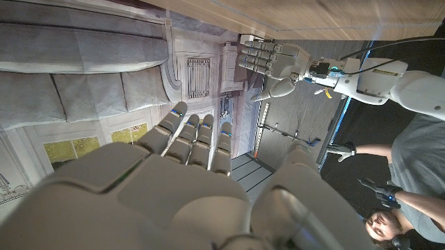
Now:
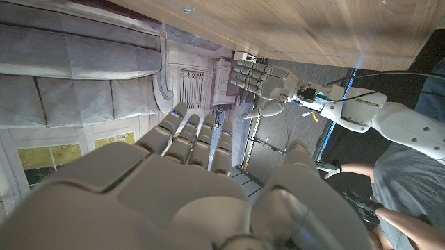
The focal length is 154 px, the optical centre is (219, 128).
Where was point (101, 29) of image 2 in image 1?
[107, 21]
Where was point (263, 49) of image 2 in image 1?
[271, 29]
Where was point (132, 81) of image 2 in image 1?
[141, 72]
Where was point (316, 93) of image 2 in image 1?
[330, 67]
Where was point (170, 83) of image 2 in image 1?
[178, 72]
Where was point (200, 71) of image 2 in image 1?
[207, 58]
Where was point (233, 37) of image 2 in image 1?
[239, 18]
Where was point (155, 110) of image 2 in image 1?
[165, 101]
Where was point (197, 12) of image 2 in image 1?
out of view
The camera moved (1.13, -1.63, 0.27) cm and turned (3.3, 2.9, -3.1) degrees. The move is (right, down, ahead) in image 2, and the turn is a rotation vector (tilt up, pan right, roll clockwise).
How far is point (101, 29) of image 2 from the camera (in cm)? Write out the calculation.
Match in image 1: (107, 21)
Lens distortion: small, but non-square pixels can throw off triangulation
Estimated depth ≈ 51.2 cm
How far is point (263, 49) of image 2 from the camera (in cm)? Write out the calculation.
Match in image 1: (271, 29)
Lens distortion: small, but non-square pixels can throw off triangulation
Estimated depth ≈ 72.2 cm
